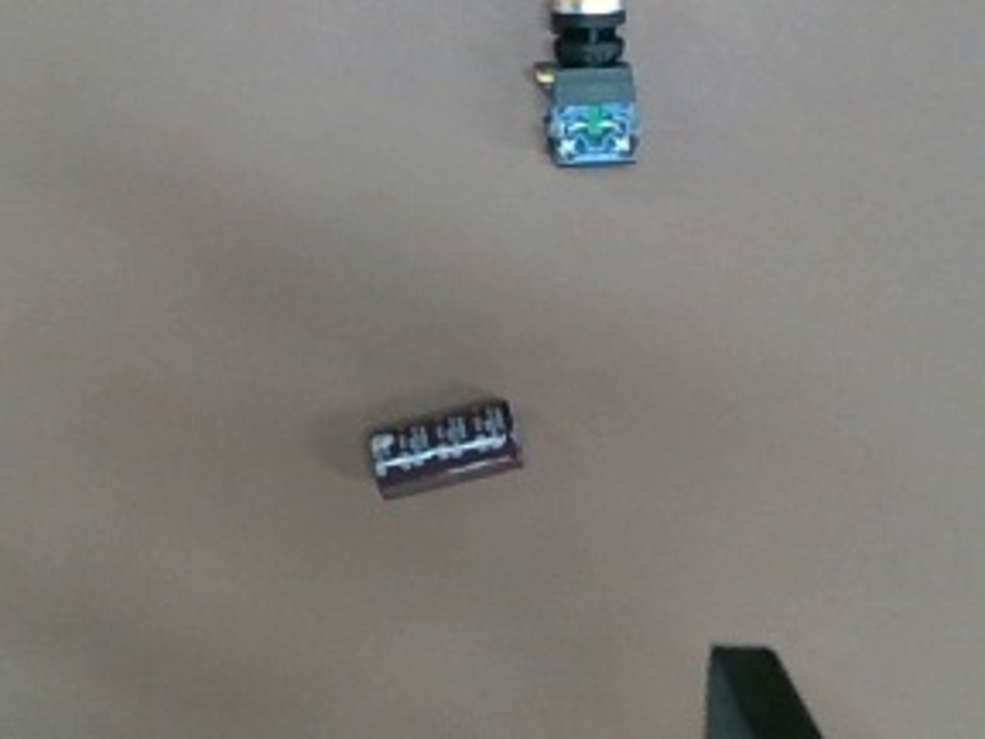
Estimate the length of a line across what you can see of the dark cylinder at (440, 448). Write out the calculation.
Real span ≈ 6.2 cm
Endpoints: (372, 464), (515, 431)
Span in pixels = √((515 - 372)² + (464 - 431)²) = 147 px
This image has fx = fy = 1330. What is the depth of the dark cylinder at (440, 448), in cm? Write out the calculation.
Distance from the camera = focal length · real span / span in pixels = 1330 · 6.2 / 147 = 56.1 cm
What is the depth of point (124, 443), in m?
0.580
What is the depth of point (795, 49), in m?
0.551
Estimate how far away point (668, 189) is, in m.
0.561
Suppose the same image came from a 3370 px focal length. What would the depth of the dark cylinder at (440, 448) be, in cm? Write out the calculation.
Distance from the camera = focal length · real span / span in pixels = 3370 · 6.2 / 147 = 142.1 cm
